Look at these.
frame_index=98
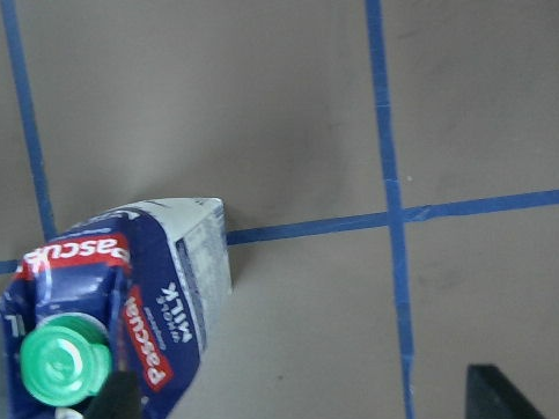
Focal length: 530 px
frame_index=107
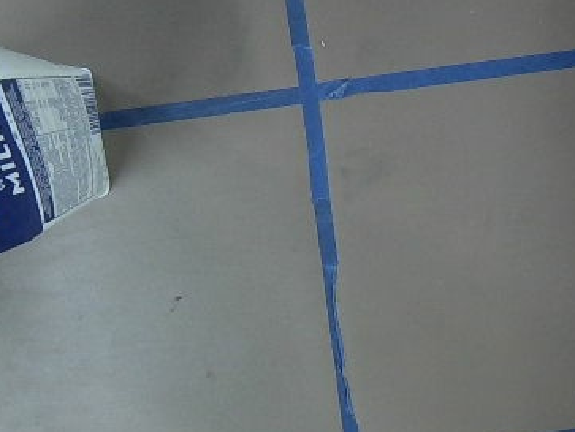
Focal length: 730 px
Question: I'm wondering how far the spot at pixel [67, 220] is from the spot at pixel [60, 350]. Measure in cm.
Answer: The estimated distance from the spot at pixel [67, 220] to the spot at pixel [60, 350] is 8.1 cm.

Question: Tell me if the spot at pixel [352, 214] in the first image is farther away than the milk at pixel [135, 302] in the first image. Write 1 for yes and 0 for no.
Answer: 1

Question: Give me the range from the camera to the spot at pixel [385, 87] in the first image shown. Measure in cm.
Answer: By my estimate, the spot at pixel [385, 87] in the first image shown is 35.2 cm from the camera.

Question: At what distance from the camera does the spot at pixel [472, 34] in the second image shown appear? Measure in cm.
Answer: The distance from the camera to the spot at pixel [472, 34] in the second image shown is 40.8 cm.

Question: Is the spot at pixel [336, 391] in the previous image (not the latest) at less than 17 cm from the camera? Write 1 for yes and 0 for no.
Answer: 0

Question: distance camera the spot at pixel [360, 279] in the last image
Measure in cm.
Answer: The image puts the spot at pixel [360, 279] in the last image at a depth of 44.0 cm.

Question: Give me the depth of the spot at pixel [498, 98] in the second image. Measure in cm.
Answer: The depth of the spot at pixel [498, 98] in the second image is 41.5 cm.

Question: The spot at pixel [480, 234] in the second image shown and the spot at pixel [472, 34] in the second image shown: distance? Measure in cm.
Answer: As the crow flies, the spot at pixel [480, 234] in the second image shown to the spot at pixel [472, 34] in the second image shown is 11.7 cm.

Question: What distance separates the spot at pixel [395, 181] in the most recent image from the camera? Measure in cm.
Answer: Seen from the camera, the spot at pixel [395, 181] in the most recent image lies at a depth of 42.7 cm.

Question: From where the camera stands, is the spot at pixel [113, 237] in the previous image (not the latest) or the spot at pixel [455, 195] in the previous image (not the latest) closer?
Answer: The spot at pixel [113, 237] in the previous image (not the latest) and the spot at pixel [455, 195] in the previous image (not the latest) differ in depth, and the closer of them is the spot at pixel [113, 237] in the previous image (not the latest).

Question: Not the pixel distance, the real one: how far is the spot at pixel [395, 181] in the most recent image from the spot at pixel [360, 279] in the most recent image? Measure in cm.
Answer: The spot at pixel [395, 181] in the most recent image and the spot at pixel [360, 279] in the most recent image sit about 6.3 cm from each other.

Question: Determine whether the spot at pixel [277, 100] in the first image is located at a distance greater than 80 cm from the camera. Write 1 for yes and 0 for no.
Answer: 0

